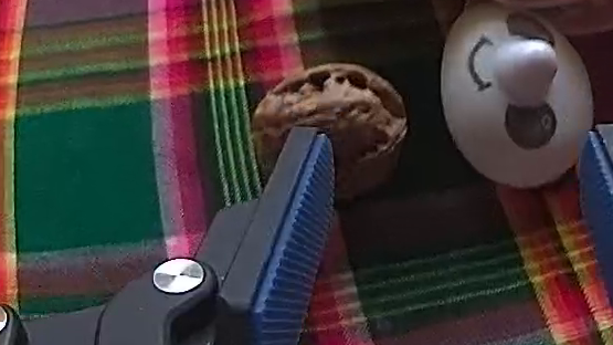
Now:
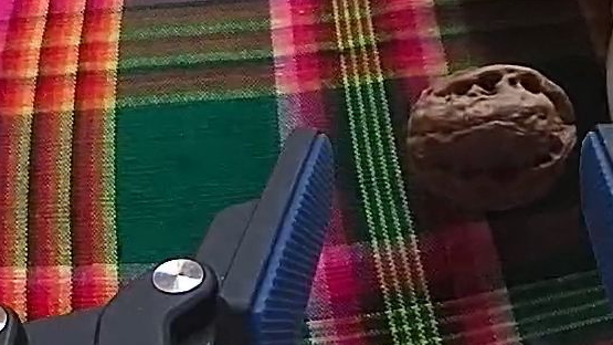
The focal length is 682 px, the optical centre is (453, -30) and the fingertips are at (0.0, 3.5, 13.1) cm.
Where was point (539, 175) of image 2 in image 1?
[368, 165]
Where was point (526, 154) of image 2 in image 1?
[352, 146]
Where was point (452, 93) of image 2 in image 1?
[287, 92]
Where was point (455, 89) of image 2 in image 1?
[290, 87]
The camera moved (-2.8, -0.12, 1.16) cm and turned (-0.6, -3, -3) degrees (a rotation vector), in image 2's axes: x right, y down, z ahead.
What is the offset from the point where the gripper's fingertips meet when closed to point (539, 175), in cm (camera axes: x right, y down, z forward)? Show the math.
Same point in image 1: (368, 165)
Lens distortion: small
Without the rotation = (368, 165) rotated by (0.6, 3, 3) degrees = (394, 153)
Disparity in x = 394 − 539 = -145 px
Pixels from centre = 394 − 453 = -59 px
Depth = (focal length × move right − pixels from centre × move ahead) ÷ disparity = (682 × (-2.8) − (-59) × 1.16) ÷ (-145) = (-1909.6 − (-68.44)) ÷ (-145) = -1841.16 ÷ (-145) = 12.7 cm
Right of the camera ≈ 1.7 cm
Down from the camera ≈ 4.0 cm
From the fingertips = (right, down, depth) − fingertips = (1.7, 4.0, 12.7) − (0.0, 3.5, 13.1) = (1.7, 0.5, -0.4) cm
Would closing now pinch that exact spot? yes
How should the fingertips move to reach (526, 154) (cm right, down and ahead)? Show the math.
Same point in image 1: (352, 146)
Lens distortion: small
Without the rotation = (352, 146) rotated by (0.6, 3, 3) degrees = (380, 133)
Disparity in x = 380 − 526 = -146 px
Pixels from centre = 380 − 453 = -73 px
Depth = (focal length × move right − pixels from centre × move ahead) ÷ disparity = (682 × (-2.8) − (-73) × 1.16) ÷ (-146) = (-1909.6 − (-84.68)) ÷ (-146) = -1824.92 ÷ (-146) = 12.5 cm
Right of the camera = (x − centre x) × depth ÷ focal length = (526 − 453) × 12.5 ÷ 682 = 1.3 cm
Down from the camera = (y − centre y) × depth ÷ focal length = (154 − (-30)) × 12.5 ÷ 682 = 3.4 cm
From the fingertips = (right, down, depth) − fingertips = (1.3, 3.4, 12.5) − (0.0, 3.5, 13.1) = (1.3, -0.1, -0.6) cm
Would closing now pinch that exact spot? yes
